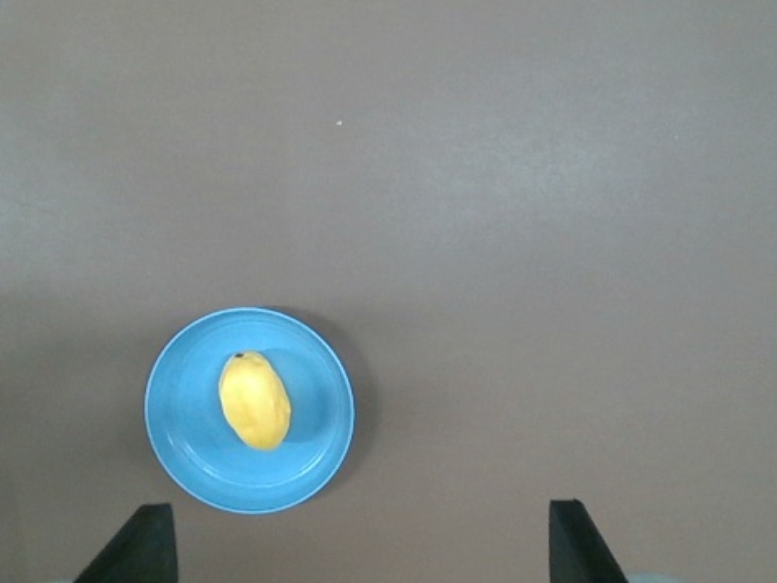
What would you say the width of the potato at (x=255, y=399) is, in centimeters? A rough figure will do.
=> 6
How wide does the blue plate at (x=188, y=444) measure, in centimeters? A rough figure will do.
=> 20
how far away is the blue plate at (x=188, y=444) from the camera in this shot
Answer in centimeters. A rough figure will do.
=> 61
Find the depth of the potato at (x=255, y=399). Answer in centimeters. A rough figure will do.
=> 55
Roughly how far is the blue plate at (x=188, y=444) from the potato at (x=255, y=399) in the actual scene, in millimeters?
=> 116
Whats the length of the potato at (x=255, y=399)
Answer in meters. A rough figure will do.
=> 0.09
